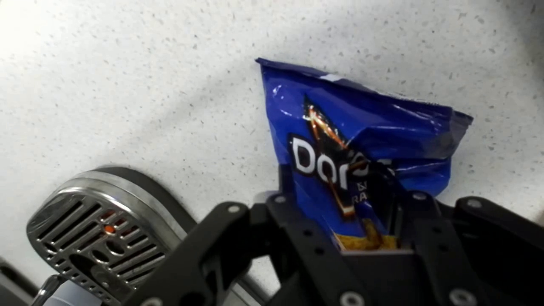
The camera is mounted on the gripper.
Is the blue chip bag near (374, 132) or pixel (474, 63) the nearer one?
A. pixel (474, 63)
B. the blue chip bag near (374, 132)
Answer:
B. the blue chip bag near (374, 132)
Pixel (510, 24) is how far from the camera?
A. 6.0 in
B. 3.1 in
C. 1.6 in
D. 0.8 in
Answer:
A. 6.0 in
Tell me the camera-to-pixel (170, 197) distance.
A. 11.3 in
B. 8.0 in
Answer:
A. 11.3 in
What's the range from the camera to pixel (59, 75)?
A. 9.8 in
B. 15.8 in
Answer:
A. 9.8 in
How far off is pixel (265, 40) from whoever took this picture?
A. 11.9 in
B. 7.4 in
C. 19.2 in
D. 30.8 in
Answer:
B. 7.4 in
